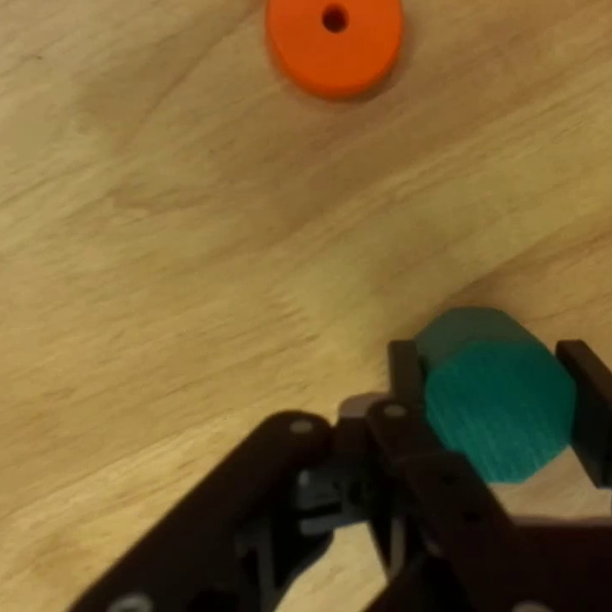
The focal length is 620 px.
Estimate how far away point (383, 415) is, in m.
0.124
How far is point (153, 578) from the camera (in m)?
0.083
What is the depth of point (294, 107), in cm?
17.5
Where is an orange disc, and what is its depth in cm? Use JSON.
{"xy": [334, 36], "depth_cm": 16.4}
